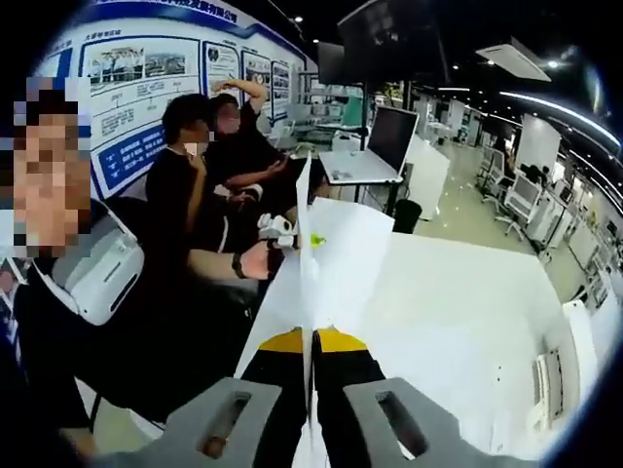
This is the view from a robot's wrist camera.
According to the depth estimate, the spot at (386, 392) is 5.0 centimetres from the camera.
